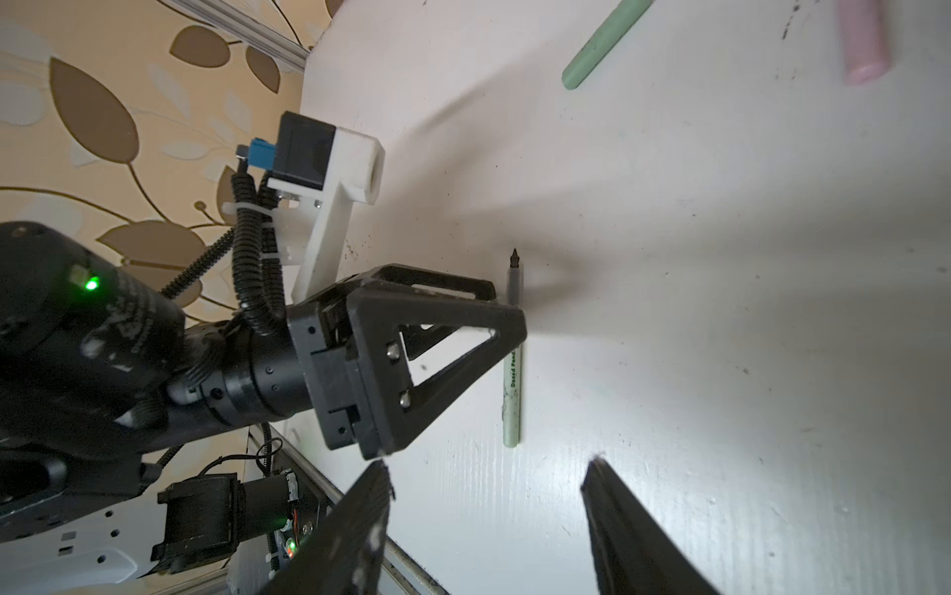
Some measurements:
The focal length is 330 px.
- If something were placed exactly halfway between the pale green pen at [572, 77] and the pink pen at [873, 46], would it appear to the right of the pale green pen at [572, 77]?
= yes
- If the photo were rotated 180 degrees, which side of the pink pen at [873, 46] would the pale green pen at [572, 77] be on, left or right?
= right
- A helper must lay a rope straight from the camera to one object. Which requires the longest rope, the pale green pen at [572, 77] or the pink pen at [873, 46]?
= the pale green pen
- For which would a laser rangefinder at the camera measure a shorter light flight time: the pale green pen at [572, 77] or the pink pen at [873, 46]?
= the pink pen
